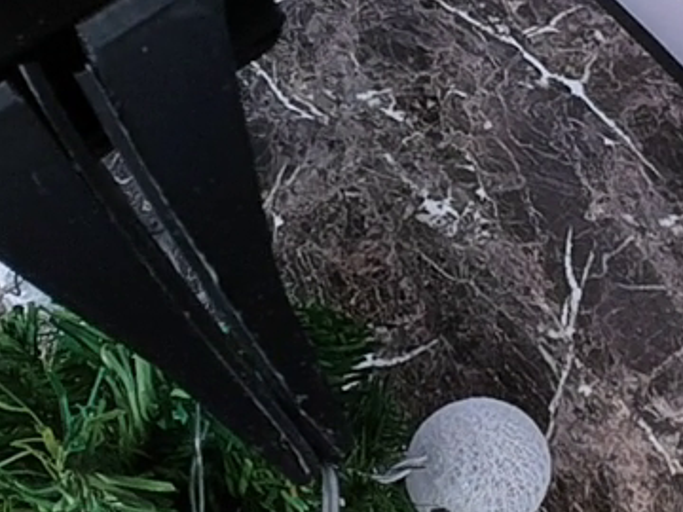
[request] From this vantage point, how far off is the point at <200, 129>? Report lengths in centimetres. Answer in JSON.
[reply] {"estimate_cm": 8.4}
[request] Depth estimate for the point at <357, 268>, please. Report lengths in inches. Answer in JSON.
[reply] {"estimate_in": 17.2}
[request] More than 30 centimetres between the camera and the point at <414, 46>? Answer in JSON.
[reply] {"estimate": true}
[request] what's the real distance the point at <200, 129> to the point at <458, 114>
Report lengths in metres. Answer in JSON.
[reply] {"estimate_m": 0.425}
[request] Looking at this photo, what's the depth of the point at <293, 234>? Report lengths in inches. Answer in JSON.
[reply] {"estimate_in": 17.9}
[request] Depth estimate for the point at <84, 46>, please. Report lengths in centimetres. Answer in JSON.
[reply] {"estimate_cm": 7.5}
